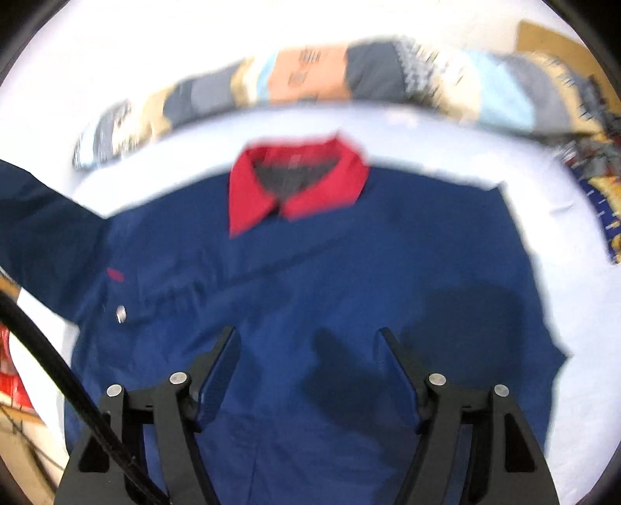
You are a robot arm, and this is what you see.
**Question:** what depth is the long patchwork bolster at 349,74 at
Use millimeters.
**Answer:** 350 mm

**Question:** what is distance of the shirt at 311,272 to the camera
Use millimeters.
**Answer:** 209 mm

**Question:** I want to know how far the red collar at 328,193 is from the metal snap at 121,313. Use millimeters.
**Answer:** 285 mm

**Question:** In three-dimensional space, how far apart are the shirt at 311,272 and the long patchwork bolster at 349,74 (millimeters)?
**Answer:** 417 mm

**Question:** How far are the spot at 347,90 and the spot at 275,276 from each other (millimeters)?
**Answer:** 410 mm

